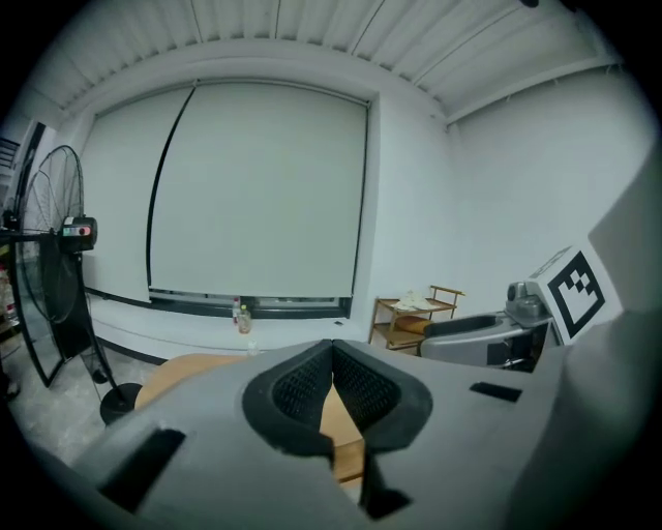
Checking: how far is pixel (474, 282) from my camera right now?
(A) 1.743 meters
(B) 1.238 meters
B
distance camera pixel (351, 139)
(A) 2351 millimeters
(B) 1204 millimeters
B
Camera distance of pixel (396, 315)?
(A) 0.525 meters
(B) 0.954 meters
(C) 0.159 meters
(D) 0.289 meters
B
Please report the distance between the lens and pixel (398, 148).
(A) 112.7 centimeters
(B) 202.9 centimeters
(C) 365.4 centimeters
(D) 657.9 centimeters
A
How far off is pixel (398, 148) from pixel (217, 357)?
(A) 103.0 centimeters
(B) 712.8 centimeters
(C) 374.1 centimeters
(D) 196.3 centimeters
D
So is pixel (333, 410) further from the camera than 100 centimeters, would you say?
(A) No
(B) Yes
A
